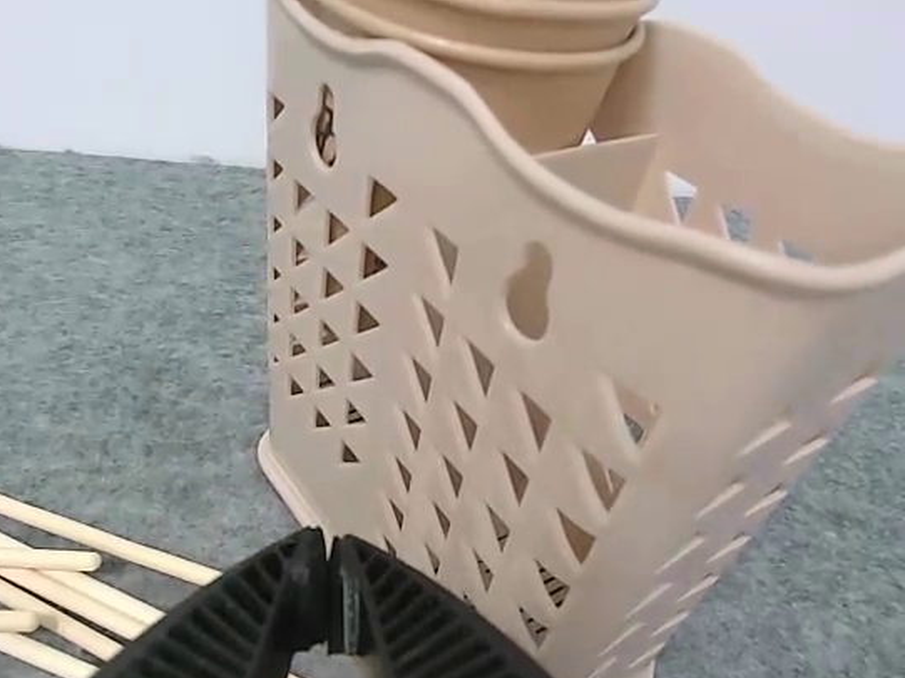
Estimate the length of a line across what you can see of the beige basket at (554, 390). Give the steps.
Physical span ≈ 15.0 cm
Opposite edges: (271, 348), (868, 389)
Span in pixels = √((868 - 271)² + (389 - 348)²) = 598 px
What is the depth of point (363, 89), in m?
0.15
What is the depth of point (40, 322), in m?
0.30
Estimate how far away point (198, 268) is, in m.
0.35
